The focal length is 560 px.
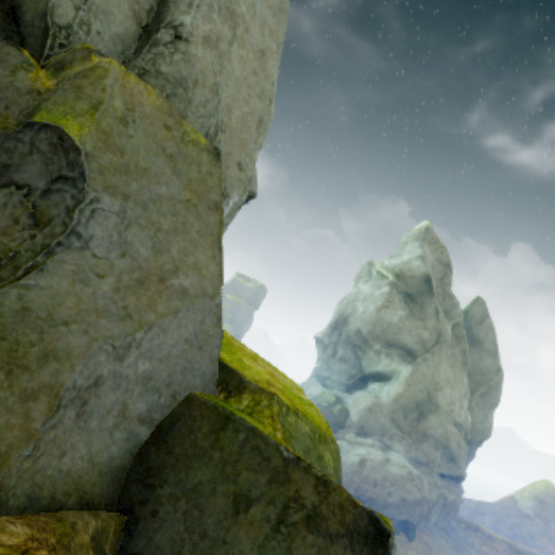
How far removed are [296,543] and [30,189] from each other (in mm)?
5939

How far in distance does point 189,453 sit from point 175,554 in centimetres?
123

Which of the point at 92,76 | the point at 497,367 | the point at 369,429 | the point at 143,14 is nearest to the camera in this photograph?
the point at 92,76

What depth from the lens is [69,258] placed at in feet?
24.6

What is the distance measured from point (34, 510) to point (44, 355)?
1690 mm

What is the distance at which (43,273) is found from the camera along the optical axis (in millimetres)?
7207

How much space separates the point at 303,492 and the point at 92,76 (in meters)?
7.03

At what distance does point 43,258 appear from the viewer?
24.0 feet

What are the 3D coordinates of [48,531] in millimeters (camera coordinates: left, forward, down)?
(2438, 6150, 2633)

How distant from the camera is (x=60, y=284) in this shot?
24.0ft

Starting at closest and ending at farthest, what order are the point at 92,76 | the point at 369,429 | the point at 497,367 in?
the point at 92,76
the point at 369,429
the point at 497,367

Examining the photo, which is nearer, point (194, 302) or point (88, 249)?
point (88, 249)

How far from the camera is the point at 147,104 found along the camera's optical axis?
9.25 m

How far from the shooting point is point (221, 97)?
1425cm

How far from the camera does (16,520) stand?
6048mm

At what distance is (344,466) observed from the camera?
46.5 meters

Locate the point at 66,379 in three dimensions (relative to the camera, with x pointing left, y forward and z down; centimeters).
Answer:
(263, 699, 122)

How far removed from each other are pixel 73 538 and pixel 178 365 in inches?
108

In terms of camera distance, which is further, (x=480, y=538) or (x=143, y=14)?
(x=480, y=538)

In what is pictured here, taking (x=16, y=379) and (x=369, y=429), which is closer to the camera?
(x=16, y=379)

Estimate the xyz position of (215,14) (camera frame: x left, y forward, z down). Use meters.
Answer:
(1.61, 13.78, -6.80)

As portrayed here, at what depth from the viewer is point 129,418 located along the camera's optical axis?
7874mm

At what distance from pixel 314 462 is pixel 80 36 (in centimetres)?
965
